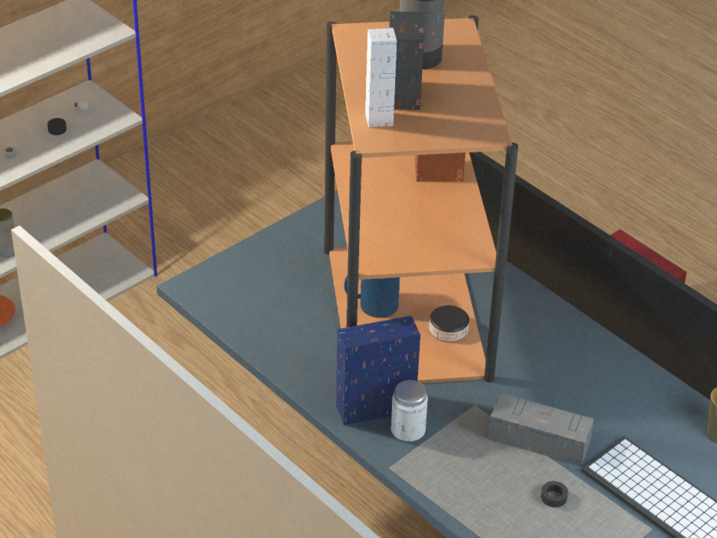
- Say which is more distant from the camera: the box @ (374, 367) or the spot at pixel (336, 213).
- the spot at pixel (336, 213)
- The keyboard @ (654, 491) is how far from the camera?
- about 10.7 ft
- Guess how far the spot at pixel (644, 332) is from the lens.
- about 11.9 ft
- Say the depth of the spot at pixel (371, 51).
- about 9.9 ft
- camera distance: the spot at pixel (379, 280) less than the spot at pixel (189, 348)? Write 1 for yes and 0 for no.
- 1
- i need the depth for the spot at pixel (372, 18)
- about 19.4 ft
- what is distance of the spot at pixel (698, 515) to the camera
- about 10.5 ft
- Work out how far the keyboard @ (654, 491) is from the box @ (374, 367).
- about 2.0 ft
